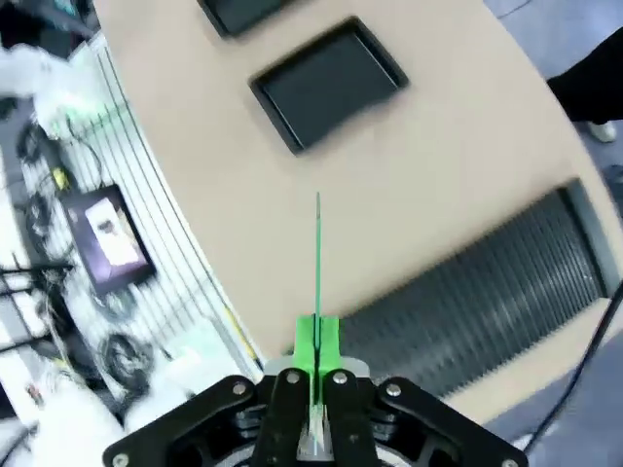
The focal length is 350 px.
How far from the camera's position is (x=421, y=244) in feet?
1.515

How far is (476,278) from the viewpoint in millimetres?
428

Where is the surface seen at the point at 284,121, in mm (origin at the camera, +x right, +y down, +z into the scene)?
(-38, -177, 487)

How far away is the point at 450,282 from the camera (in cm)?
43.5

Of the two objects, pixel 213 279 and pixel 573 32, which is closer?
pixel 213 279

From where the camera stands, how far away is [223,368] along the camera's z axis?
66.1 cm

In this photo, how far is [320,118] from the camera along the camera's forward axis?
479 millimetres

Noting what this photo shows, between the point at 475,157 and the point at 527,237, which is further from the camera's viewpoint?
the point at 475,157

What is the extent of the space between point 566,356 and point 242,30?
28.22 inches

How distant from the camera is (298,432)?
0.081 meters

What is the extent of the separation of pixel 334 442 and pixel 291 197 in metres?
0.436

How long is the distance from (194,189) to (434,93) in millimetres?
392

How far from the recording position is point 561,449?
1172 mm

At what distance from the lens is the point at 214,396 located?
0.311 feet

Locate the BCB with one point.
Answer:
[318, 248]

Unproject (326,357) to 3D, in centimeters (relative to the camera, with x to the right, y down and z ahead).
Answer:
(0.6, 4.2, 12.1)

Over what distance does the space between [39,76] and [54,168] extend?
10.10 inches

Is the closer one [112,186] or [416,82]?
[416,82]
